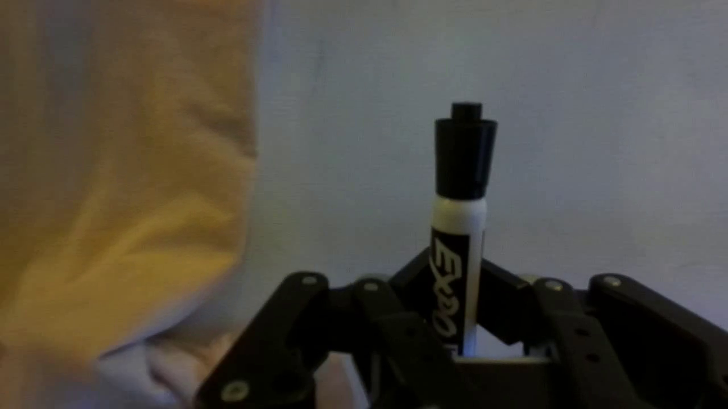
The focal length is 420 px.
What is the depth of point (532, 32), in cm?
18.7
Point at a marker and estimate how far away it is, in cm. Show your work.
Location: (463, 131)
Endpoints: (431, 227), (483, 230)
Span in pixels = sqrt((483 - 431)^2 + (230 - 227)^2) = 52 px
Physical span: about 1.5 cm
Depth = focal length * physical span / span in pixels = 420 * 1.5 / 52 = 12.1 cm
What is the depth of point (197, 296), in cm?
18.8
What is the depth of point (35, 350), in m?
0.18
